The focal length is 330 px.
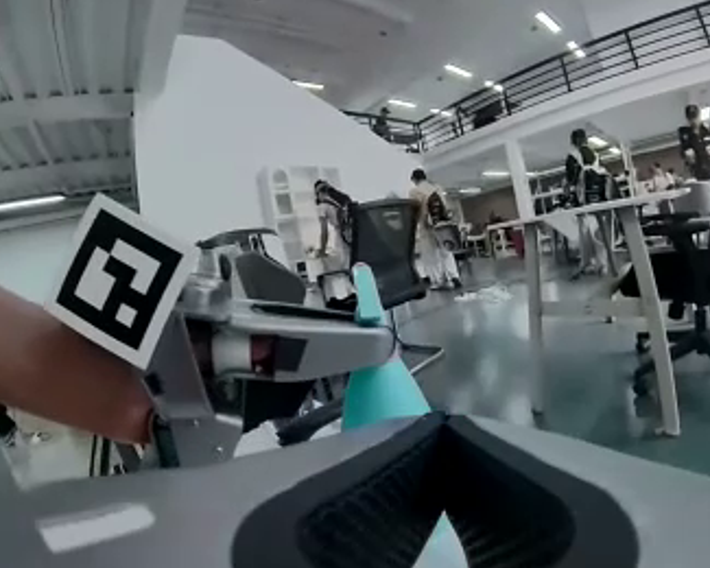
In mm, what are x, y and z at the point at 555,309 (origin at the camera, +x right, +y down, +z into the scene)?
(625, 89, 912)

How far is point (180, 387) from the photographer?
0.561 ft

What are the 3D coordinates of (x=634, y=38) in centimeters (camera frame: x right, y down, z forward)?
(400.3, -380.3, 303.7)

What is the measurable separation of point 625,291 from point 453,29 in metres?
7.730

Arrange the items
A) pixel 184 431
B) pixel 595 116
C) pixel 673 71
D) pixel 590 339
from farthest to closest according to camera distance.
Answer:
pixel 595 116 > pixel 673 71 > pixel 590 339 > pixel 184 431

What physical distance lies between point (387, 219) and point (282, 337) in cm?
158.7

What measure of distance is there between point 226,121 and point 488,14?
600.7 centimetres

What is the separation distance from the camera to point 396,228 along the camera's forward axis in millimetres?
1783

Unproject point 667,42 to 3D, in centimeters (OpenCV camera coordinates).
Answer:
(443.8, -369.4, 274.4)

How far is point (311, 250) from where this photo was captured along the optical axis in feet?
12.709

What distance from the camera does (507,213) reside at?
725.2 cm

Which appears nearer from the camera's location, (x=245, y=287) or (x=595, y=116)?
(x=245, y=287)

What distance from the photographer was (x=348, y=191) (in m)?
4.256

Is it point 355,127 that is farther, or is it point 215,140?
point 355,127

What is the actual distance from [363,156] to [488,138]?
2926 millimetres

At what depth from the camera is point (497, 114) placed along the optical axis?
573.0 cm

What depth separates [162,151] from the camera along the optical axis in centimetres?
277.2

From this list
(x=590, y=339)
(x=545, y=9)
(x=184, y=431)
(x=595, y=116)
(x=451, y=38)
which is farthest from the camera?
(x=451, y=38)

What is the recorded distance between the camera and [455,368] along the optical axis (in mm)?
1725

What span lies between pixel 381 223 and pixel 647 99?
206.07 inches

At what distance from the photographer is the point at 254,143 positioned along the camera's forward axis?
11.801ft

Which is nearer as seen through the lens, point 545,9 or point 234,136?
point 234,136

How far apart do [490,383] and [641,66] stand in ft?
17.808
